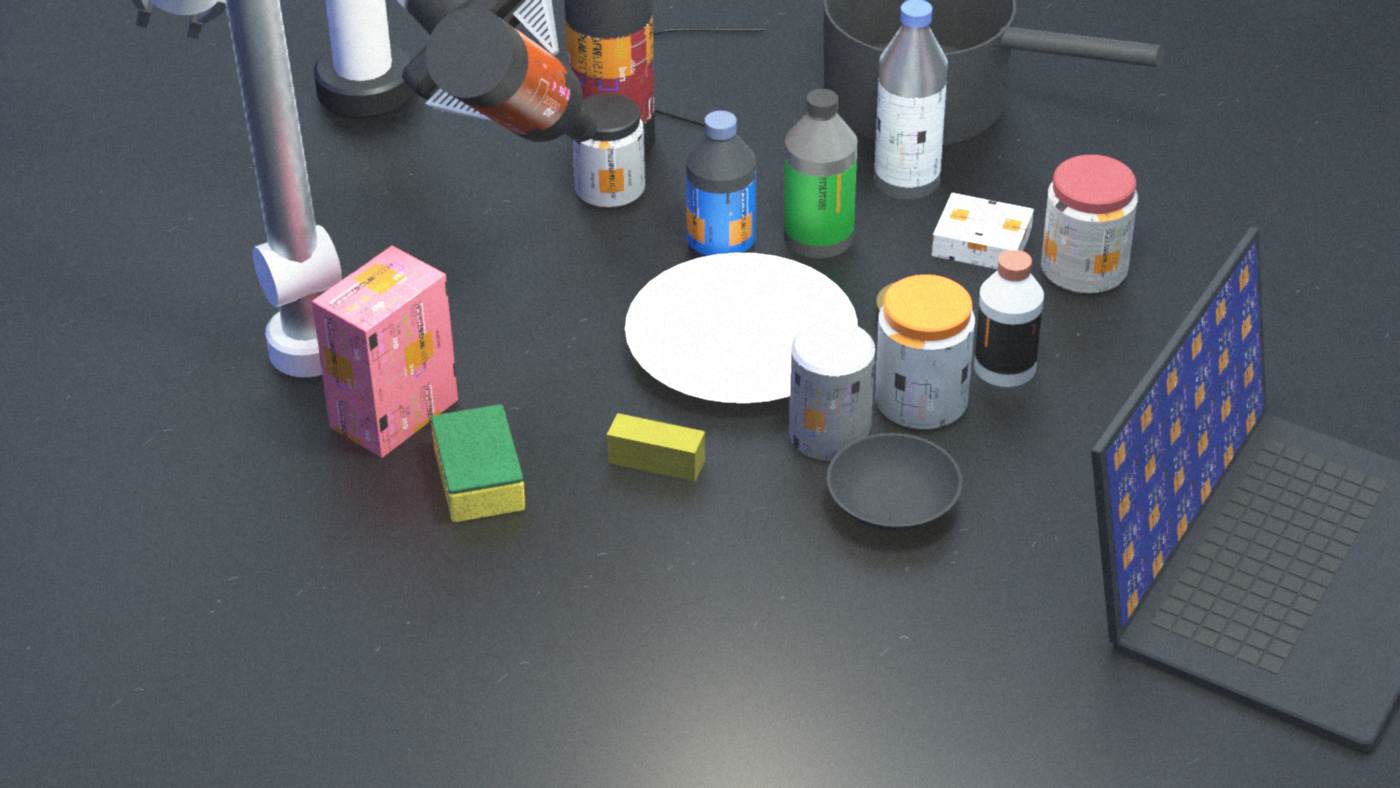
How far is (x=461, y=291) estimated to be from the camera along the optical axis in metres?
2.438

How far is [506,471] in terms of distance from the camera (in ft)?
7.177

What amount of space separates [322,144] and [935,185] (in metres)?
0.641

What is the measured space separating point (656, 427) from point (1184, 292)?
0.558 metres

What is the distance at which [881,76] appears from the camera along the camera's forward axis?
8.102 ft

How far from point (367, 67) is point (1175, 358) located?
0.997 metres

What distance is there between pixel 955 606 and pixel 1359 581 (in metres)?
0.343

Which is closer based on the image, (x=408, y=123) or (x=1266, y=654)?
(x=1266, y=654)

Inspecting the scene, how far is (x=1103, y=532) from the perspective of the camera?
6.567 ft

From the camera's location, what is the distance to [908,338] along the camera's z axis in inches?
87.22

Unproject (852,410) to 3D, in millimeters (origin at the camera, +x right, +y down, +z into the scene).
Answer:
(135, 15, 2212)

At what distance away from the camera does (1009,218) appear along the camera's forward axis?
8.101ft

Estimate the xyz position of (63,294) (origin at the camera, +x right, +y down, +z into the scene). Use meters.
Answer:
(-0.621, -0.097, 2.440)

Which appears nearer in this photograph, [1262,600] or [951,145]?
[1262,600]

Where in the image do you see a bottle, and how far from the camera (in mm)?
(910, 107), 2466 mm

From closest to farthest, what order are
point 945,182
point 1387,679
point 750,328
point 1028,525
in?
point 1387,679 → point 1028,525 → point 750,328 → point 945,182

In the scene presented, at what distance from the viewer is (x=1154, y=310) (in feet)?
7.894

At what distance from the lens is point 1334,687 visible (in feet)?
6.657

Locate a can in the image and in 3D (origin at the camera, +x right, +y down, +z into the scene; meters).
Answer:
(830, 387), at (0.114, -0.006, 2.188)
